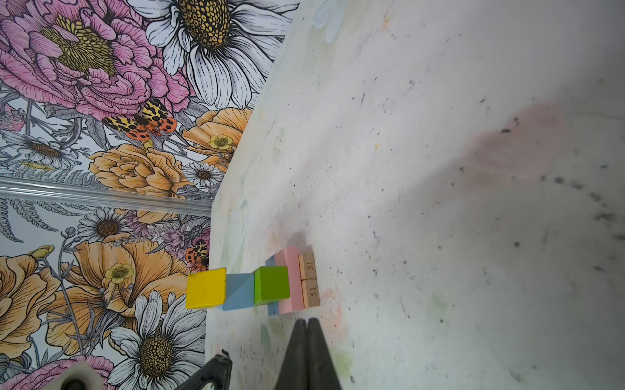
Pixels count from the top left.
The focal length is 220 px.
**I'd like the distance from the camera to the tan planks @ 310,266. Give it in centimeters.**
Approximately 23.0 cm.

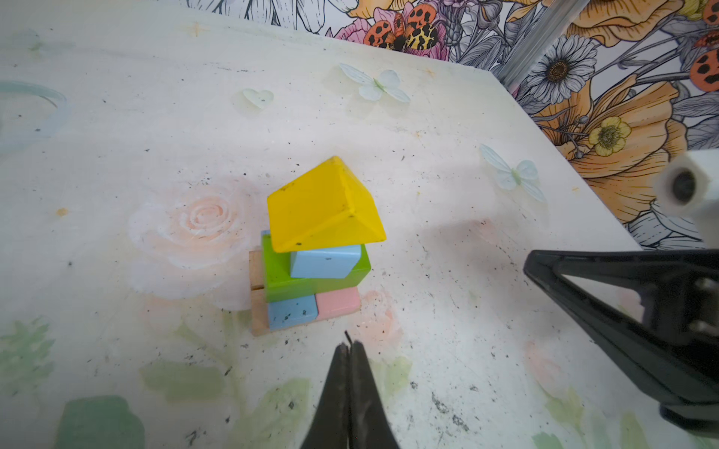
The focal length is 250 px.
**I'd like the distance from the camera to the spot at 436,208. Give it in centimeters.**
Approximately 28.5 cm.

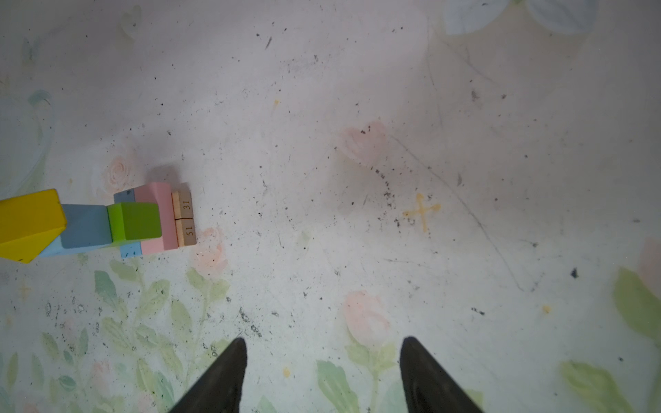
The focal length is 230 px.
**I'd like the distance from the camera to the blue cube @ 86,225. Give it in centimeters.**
Approximately 17.1 cm.

